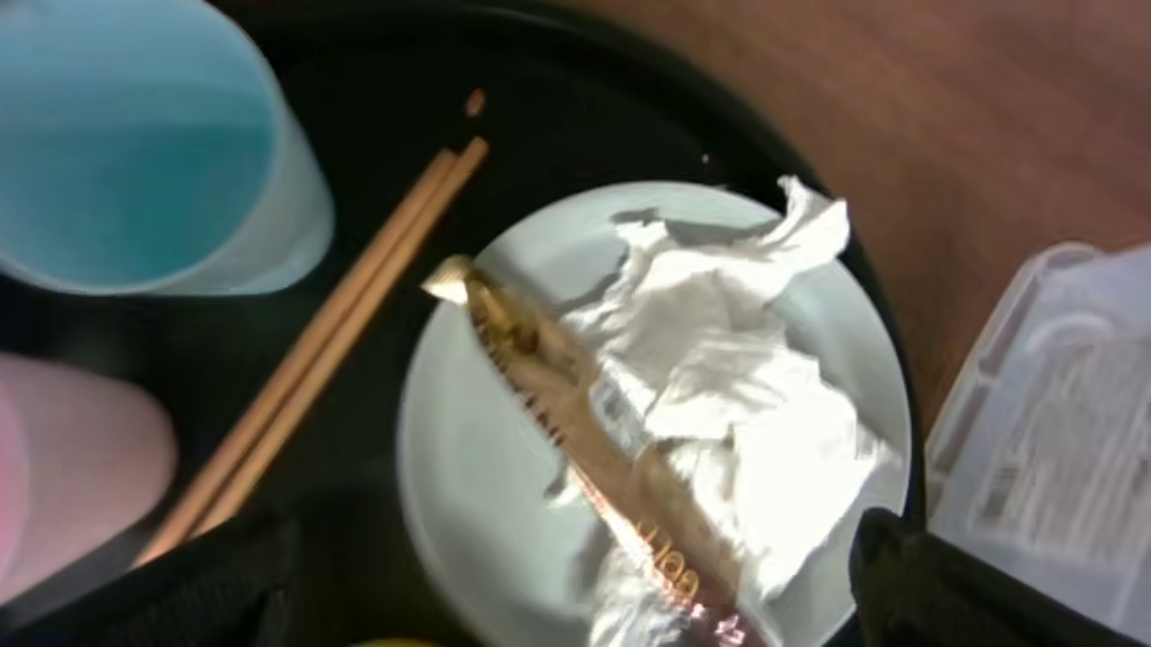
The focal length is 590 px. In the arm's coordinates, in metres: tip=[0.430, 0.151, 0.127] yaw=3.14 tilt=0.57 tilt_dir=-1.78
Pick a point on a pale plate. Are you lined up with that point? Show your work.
Pale plate: at (457, 486)
Where the gripper would land: (526, 458)
Offset right in the picture ≈ -0.025 m
Offset up in the picture ≈ -0.010 m
Picture right, in the arm's axes = (cos(yaw), sin(yaw)) = (cos(3.14), sin(3.14)) = (-1.000, 0.002)
Picture up, in the arm's axes = (-sin(yaw), cos(yaw)) = (-0.002, -1.000)
Move = offset right × picture right + offset up × picture up = -0.025 × (-1.000, 0.002) + (-0.010) × (-0.002, -1.000) = (0.025, 0.010) m
Target = tip + move = (0.430, 0.151) + (0.025, 0.010) = (0.455, 0.161) m
Distance to move = √(0.025² + 0.010²) = 0.027 m
Lined up (within 0.02 m)? 0.027 ≥ 0.02, so no
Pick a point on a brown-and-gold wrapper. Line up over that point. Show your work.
Brown-and-gold wrapper: at (585, 457)
Where the gripper would land: (526, 458)
Offset right in the picture ≈ 0.018 m
Offset up in the picture ≈ 0.003 m
Picture right, in the arm's axes = (cos(yaw), sin(yaw)) = (cos(3.14), sin(3.14)) = (-1.000, 0.002)
Picture up, in the arm's axes = (-sin(yaw), cos(yaw)) = (-0.002, -1.000)
Move = offset right × picture right + offset up × picture up = 0.018 × (-1.000, 0.002) + 0.003 × (-0.002, -1.000) = (-0.018, -0.003) m
Target = tip + move = (0.430, 0.151) + (-0.018, -0.003) = (0.412, 0.148) m
Distance to move = √((-0.018)² + (-0.003)²) = 0.018 m
Lined up already (within 0.02 m)? 0.018 < 0.02, so yes
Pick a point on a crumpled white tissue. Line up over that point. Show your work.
Crumpled white tissue: at (747, 389)
Where the gripper would land: (526, 458)
Offset right in the picture ≈ 0.067 m
Offset up in the picture ≈ 0.025 m
Picture right, in the arm's axes = (cos(yaw), sin(yaw)) = (cos(3.14), sin(3.14)) = (-1.000, 0.002)
Picture up, in the arm's axes = (-sin(yaw), cos(yaw)) = (-0.002, -1.000)
Move = offset right × picture right + offset up × picture up = 0.067 × (-1.000, 0.002) + 0.025 × (-0.002, -1.000) = (-0.067, -0.025) m
Target = tip + move = (0.430, 0.151) + (-0.067, -0.025) = (0.363, 0.126) m
Distance to move = √((-0.067)² + (-0.025)²) = 0.072 m
Lined up already (within 0.02 m)? 0.072 ≥ 0.02, so no
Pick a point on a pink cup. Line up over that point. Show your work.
Pink cup: at (65, 486)
Where the gripper would land: (526, 458)
Offset right in the picture ≈ -0.117 m
Offset up in the picture ≈ 0.000 m
Picture right, in the arm's axes = (cos(yaw), sin(yaw)) = (cos(3.14), sin(3.14)) = (-1.000, 0.002)
Picture up, in the arm's axes = (-sin(yaw), cos(yaw)) = (-0.002, -1.000)
Move = offset right × picture right + offset up × picture up = -0.117 × (-1.000, 0.002) + 0.000 × (-0.002, -1.000) = (0.117, 0.000) m
Target = tip + move = (0.430, 0.151) + (0.117, 0.000) = (0.547, 0.151) m
Distance to move = √(0.117² + 0.000²) = 0.117 m
Lined up already (within 0.02 m)? 0.117 ≥ 0.02, so no
